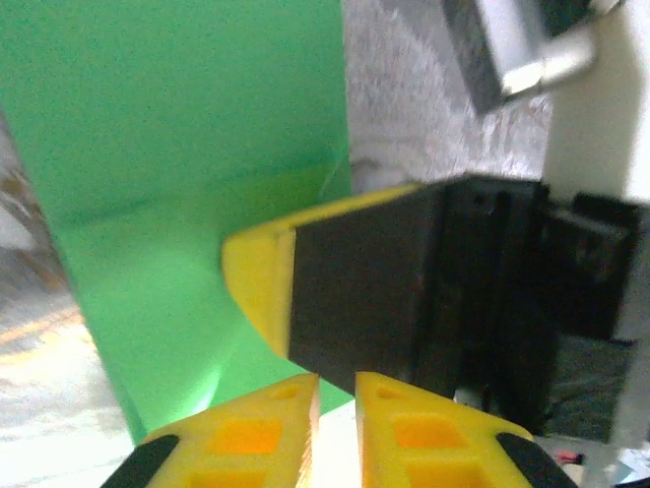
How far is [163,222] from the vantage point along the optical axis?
0.377 feet

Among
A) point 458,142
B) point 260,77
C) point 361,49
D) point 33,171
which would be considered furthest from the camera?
point 458,142

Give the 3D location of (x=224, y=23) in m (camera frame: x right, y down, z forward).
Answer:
(-0.029, -0.061, 0.110)

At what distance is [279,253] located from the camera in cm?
9.9

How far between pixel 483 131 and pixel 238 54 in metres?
0.138

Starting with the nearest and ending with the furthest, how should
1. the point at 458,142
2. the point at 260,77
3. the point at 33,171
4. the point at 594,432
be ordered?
the point at 594,432
the point at 33,171
the point at 260,77
the point at 458,142

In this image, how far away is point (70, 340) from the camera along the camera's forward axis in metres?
0.108

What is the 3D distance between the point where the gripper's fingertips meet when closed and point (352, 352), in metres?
0.012

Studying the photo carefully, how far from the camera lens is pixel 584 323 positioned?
0.238 feet

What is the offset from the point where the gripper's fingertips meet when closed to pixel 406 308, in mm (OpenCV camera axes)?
(17, -20, 3)

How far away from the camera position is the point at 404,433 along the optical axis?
69mm

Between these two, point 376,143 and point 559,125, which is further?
point 376,143

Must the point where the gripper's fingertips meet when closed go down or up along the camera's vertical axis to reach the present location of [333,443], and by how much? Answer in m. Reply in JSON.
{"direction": "down", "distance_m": 0.065}

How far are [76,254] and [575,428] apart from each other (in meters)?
0.119

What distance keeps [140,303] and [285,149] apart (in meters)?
0.066

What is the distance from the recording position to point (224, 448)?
6.7cm

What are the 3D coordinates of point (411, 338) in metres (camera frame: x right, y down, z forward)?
(0.020, 0.023, 0.097)

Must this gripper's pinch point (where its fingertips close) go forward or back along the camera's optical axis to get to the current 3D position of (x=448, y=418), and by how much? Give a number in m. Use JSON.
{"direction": "back", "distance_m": 0.024}

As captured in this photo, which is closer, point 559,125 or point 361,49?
point 559,125

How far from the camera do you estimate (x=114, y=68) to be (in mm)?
97

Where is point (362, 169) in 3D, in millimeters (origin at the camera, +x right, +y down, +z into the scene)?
(13, -30, 158)

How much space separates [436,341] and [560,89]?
0.236ft

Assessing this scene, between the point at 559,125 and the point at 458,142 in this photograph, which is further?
the point at 458,142

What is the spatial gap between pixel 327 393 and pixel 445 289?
0.107 m

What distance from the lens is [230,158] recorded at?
12.2 cm

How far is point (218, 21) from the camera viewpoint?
0.109 metres

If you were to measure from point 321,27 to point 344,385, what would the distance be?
110 mm
